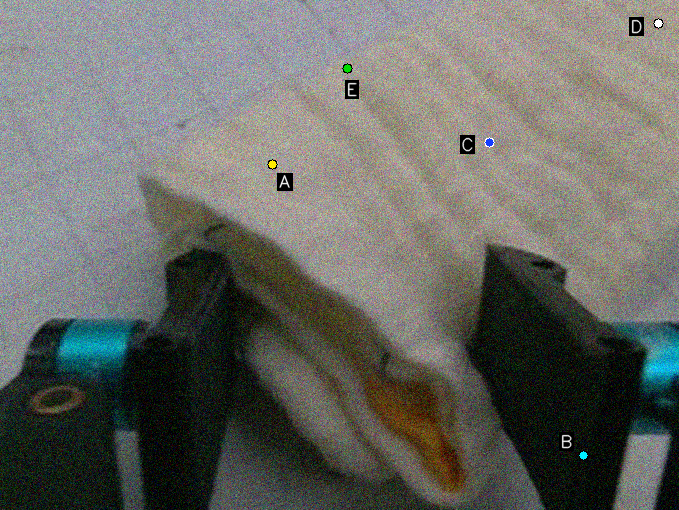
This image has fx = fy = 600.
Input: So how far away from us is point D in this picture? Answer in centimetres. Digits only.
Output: 12.8
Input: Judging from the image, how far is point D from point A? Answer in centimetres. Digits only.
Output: 9.0
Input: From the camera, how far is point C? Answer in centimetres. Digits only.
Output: 10.4
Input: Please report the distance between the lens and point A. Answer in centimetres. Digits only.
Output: 9.4
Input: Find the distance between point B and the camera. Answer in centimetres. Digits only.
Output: 6.7
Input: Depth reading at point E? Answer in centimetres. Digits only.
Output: 11.0
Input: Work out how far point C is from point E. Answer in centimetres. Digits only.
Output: 2.9
